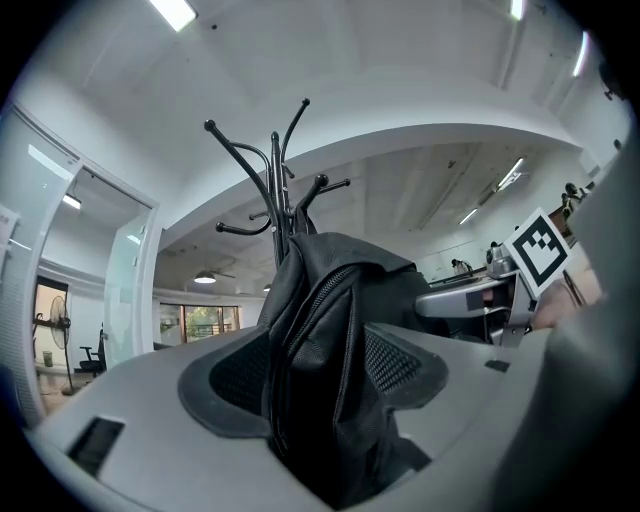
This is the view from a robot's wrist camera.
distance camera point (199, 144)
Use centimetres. I'd estimate 141 centimetres.
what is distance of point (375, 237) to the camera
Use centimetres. Estimated at 545 centimetres.
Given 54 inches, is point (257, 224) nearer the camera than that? no
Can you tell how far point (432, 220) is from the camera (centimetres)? Maybe 465 centimetres.
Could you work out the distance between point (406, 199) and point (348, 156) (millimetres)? Straight line: 3689 millimetres.
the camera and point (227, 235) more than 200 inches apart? no
